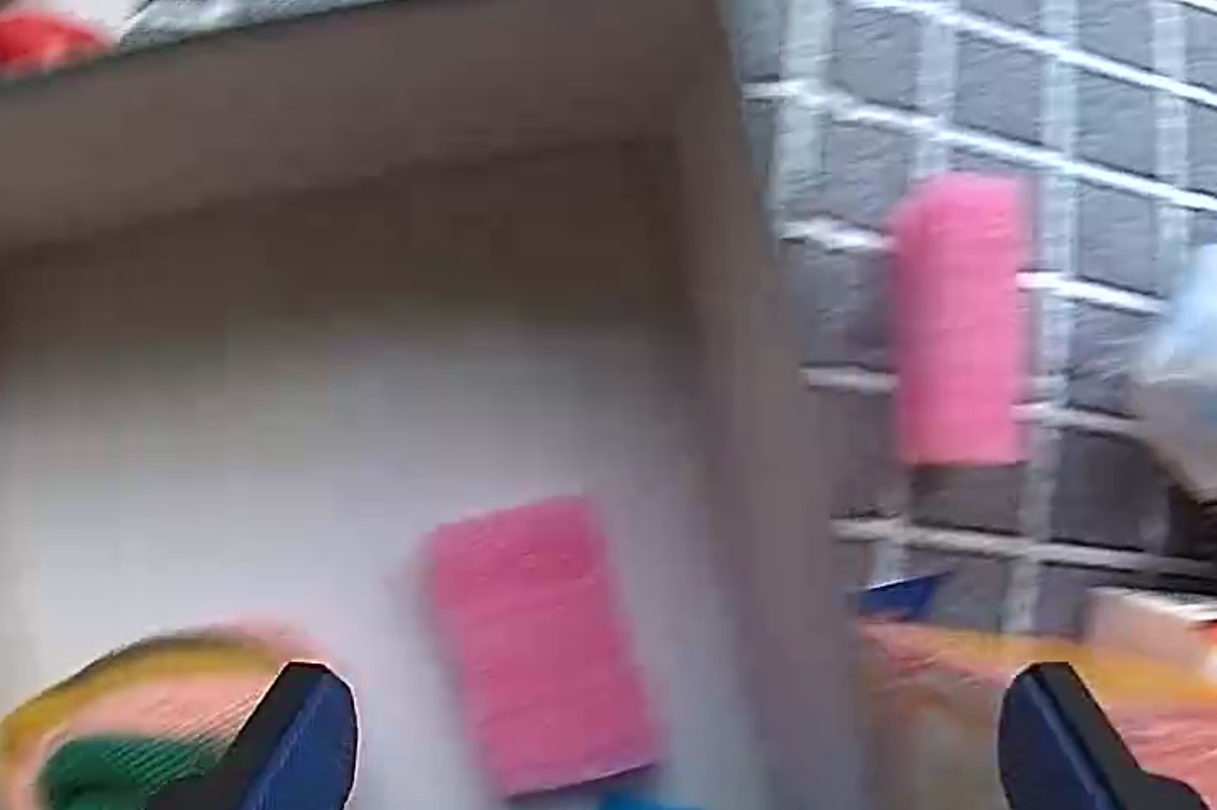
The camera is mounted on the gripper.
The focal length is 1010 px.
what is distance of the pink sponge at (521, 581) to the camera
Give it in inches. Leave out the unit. 9.7
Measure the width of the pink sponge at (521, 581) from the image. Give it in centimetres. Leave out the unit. 4.4
